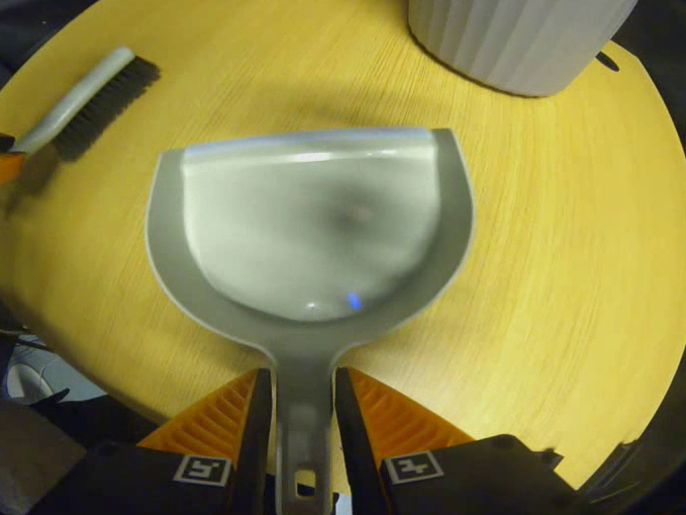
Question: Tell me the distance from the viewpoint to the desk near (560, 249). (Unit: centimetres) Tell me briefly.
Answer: The z-distance from the camera to the desk near (560, 249) is 21.8 centimetres.

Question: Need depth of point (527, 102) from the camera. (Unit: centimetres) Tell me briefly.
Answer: From the viewpoint of this photo, point (527, 102) is 23.9 centimetres away.

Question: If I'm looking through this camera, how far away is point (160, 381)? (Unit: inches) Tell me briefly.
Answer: In camera coordinates, point (160, 381) has a depth of 7.8 inches.

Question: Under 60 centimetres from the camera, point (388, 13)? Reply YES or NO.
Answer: YES

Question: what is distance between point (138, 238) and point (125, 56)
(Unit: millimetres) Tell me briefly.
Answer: The 3D distance between point (138, 238) and point (125, 56) comes to 197 millimetres.

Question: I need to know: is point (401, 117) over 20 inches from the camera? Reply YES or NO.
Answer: NO

